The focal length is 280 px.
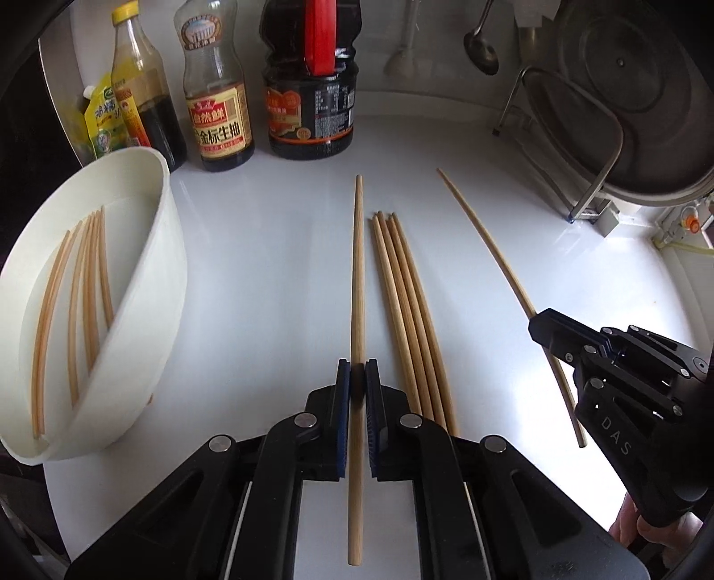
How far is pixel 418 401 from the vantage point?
16.3cm

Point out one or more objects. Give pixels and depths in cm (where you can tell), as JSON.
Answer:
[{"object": "large dark jug", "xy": [313, 89], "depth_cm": 20.1}, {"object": "ladle", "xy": [480, 49]}, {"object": "metal rack", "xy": [620, 143]}, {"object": "white tilted tub", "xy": [147, 286], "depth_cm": 11.4}, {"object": "single wooden chopstick", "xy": [358, 277], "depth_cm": 16.5}, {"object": "pot lid", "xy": [634, 89]}]

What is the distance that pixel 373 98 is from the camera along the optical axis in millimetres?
330

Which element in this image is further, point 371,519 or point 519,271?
point 519,271

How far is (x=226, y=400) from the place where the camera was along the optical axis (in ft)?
0.513

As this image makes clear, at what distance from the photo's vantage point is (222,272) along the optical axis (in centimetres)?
20.2

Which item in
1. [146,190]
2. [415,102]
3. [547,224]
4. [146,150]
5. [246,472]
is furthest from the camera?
[415,102]

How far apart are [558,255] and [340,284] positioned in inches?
9.75

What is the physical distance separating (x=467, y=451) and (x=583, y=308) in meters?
0.257

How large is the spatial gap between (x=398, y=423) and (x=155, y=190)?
0.909 feet

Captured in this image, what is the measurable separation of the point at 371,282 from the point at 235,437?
14.7cm

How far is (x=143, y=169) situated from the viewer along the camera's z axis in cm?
17.7

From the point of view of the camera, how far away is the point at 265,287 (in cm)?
19.8

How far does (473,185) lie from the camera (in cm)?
28.4

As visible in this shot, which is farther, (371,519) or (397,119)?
(397,119)

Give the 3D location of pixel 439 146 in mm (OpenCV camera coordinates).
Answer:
(112, -207, 320)

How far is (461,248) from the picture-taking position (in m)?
0.233

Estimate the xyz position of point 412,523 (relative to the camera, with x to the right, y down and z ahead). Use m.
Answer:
(0.034, 0.142, 0.126)
